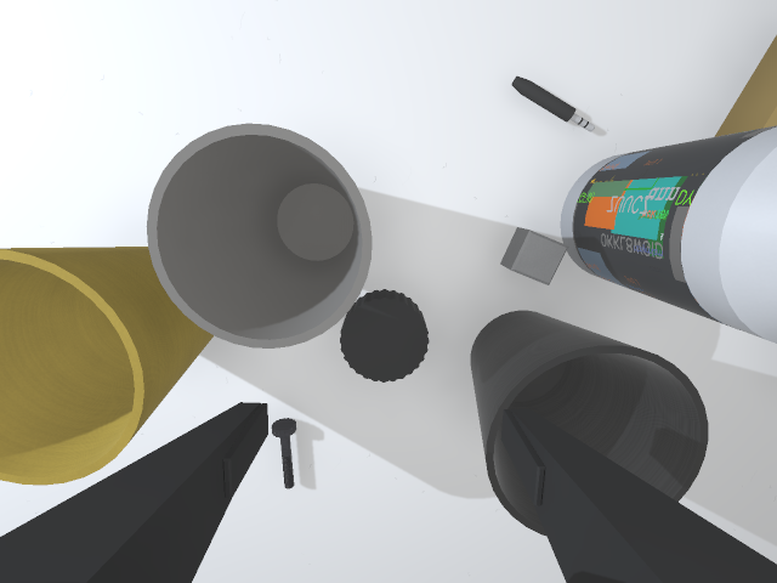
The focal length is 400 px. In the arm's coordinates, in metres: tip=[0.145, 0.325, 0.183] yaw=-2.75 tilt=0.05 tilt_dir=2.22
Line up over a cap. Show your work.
Cap: pixel (384, 335)
Where the gripper would land: (385, 333)
Gap right in the picture ≈ -0.001 m
Gap up in the picture ≈ -0.002 m
Picture right, in the arm's axes = (cos(yaw), sin(yaw)) = (cos(-2.75), sin(-2.75)) = (-0.924, -0.382)
Picture up, in the arm's axes = (-sin(yaw), cos(yaw)) = (0.382, -0.924)
Move = gap right × picture right + gap up × picture up = -0.001 × (-0.924, -0.382) + (-0.002) × (0.382, -0.924) = (0.000, 0.002) m
Target = tip + move = (0.145, 0.325) + (0.000, 0.002) = (0.145, 0.327) m
Distance to move = √(0.000² + 0.002²) = 0.002 m
Already lined up (within 0.02 m)? 0.002 < 0.02, so yes
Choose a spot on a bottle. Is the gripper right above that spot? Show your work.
Bottle: pixel (685, 226)
Where the gripper would land: (385, 333)
Gap right in the picture ≈ 0.095 m
Gap up in the picture ≈ 0.063 m
Picture right, in the arm's axes = (cos(yaw), sin(yaw)) = (cos(-2.75), sin(-2.75)) = (-0.924, -0.382)
Picture up, in the arm's axes = (-sin(yaw), cos(yaw)) = (0.382, -0.924)
Move = gap right × picture right + gap up × picture up = 0.095 × (-0.924, -0.382) + 0.063 × (0.382, -0.924) = (-0.064, -0.095) m
Target = tip + move = (0.145, 0.325) + (-0.064, -0.095) = (0.081, 0.230) m
Distance to move = √((-0.064)² + (-0.095)²) = 0.115 m
Lined up (within 0.02 m)? 0.115 ≥ 0.02, so no
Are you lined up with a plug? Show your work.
Plug: pixel (549, 102)
Where the gripper would land: (385, 333)
Gap right in the picture ≈ 0.080 m
Gap up in the picture ≈ 0.118 m
Picture right, in the arm's axes = (cos(yaw), sin(yaw)) = (cos(-2.75), sin(-2.75)) = (-0.924, -0.382)
Picture up, in the arm's axes = (-sin(yaw), cos(yaw)) = (0.382, -0.924)
Move = gap right × picture right + gap up × picture up = 0.080 × (-0.924, -0.382) + 0.118 × (0.382, -0.924) = (-0.029, -0.140) m
Target = tip + move = (0.145, 0.325) + (-0.029, -0.140) = (0.116, 0.185) m
Distance to move = √((-0.029)² + (-0.140)²) = 0.143 m
Lined up (within 0.02 m)? 0.143 ≥ 0.02, so no
